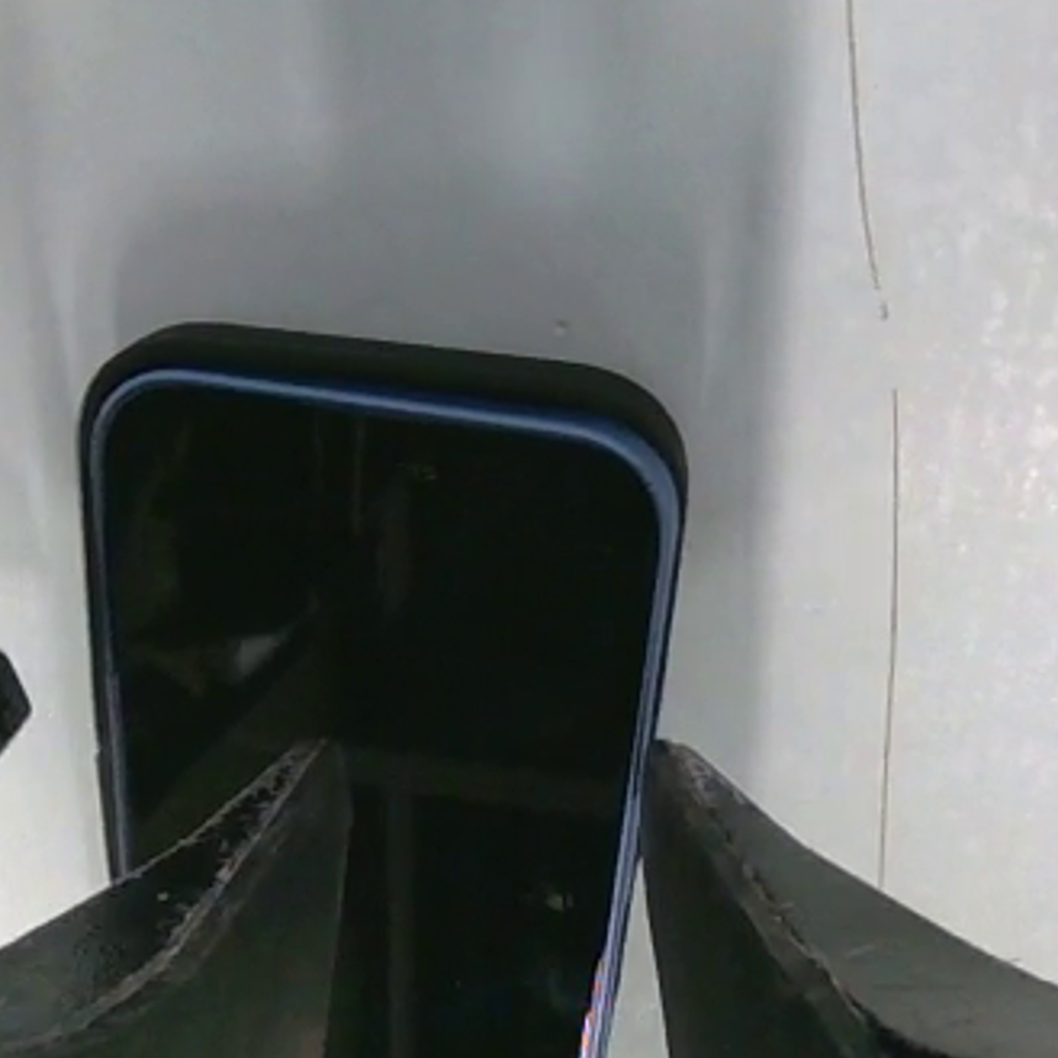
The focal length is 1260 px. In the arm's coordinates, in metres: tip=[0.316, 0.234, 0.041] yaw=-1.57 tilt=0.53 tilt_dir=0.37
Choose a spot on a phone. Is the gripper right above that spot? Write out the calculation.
Phone: pixel (403, 554)
Going straight down, the gripper lands at: (508, 731)
Error right in the picture ≈ -0.013 m
Error up in the picture ≈ 0.023 m
Picture right, in the arm's axes = (cos(yaw), sin(yaw)) = (cos(-1.57), sin(-1.57)) = (0.001, -1.000)
Picture up, in the arm's axes = (-sin(yaw), cos(yaw)) = (1.000, 0.001)
Move = error right * picture right + error up * picture up = -0.013 * (0.001, -1.000) + 0.023 * (1.000, 0.001) = (0.023, 0.013) m
Target = tip + move = (0.316, 0.234) + (0.023, 0.013) = (0.339, 0.247) m
Length of the move = sqrt(0.023^2 + 0.013^2) = 0.026 m
Lined up (within 0.02 m)? 0.026 >= 0.02, so no
